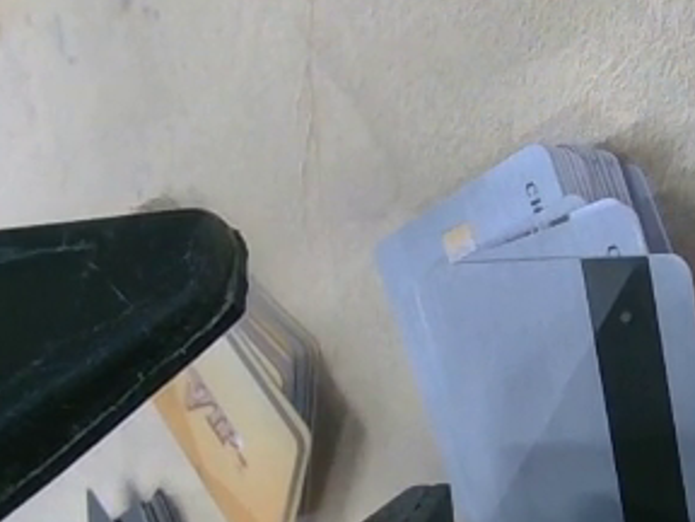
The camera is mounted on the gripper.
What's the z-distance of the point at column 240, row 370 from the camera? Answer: Its depth is about 25.9 centimeters.
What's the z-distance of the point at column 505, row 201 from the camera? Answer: Its depth is about 15.7 centimeters.
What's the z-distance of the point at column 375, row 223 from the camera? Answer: Its depth is about 21.9 centimeters.
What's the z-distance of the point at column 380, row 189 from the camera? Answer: Its depth is about 21.6 centimeters.
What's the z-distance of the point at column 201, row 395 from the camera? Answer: Its depth is about 28.3 centimeters.
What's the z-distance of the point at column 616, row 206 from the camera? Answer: Its depth is about 13.7 centimeters.
